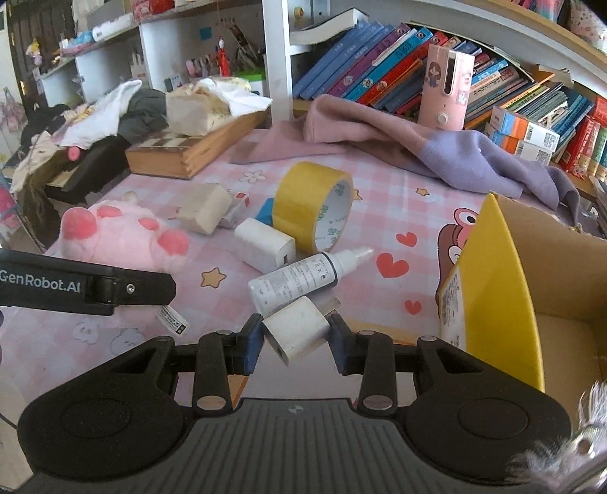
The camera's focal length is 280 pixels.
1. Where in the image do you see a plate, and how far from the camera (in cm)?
I'd need a view that shows the plate, and this one doesn't.
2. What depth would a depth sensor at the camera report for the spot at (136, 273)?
Estimated at 11.9 centimetres.
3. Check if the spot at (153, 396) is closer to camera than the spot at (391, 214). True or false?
true
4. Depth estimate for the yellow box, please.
It's 12.4 centimetres away.
